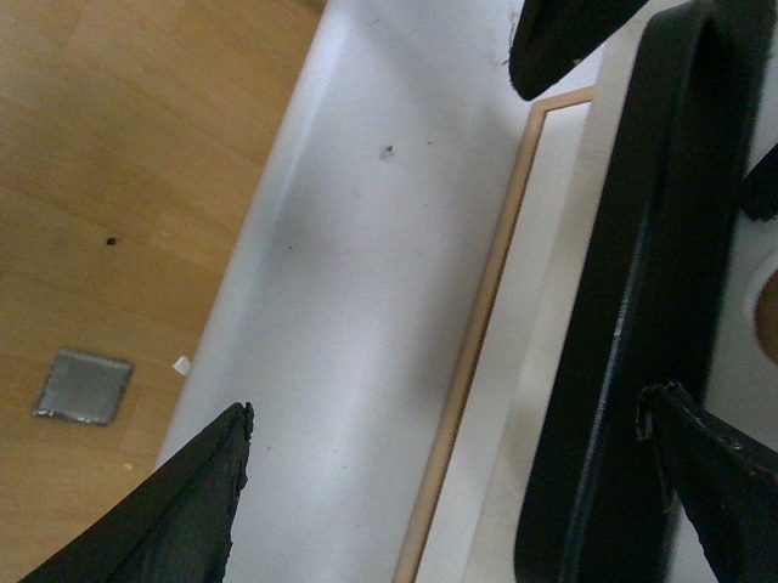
In camera terms, does the TCP go up or down to point at the handle at 627,317?
up
fingertips to the handle at 627,317, forward component along the approach axis only in cm?
about 1.3 centimeters
How far laterally do the gripper fingers have to travel to be aligned with the handle at 627,317 in cm?
4.4 centimeters to the right
